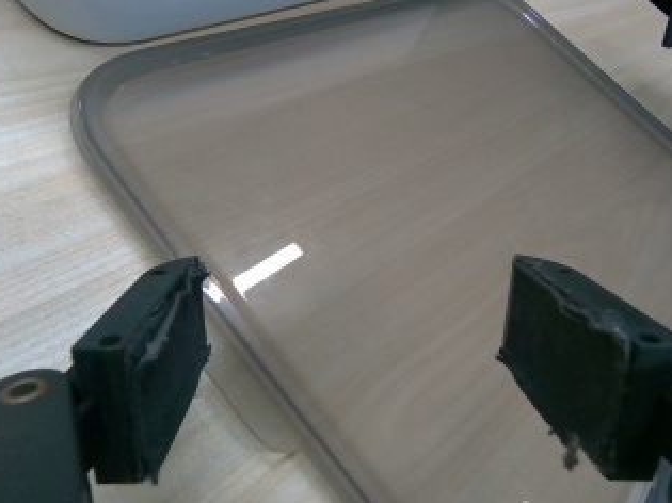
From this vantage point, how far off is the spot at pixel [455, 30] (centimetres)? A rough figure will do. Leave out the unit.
29
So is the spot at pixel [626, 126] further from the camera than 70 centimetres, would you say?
no
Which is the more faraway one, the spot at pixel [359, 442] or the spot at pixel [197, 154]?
spot at pixel [197, 154]
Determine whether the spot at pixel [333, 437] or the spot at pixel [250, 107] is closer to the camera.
spot at pixel [333, 437]
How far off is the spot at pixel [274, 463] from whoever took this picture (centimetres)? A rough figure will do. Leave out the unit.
12
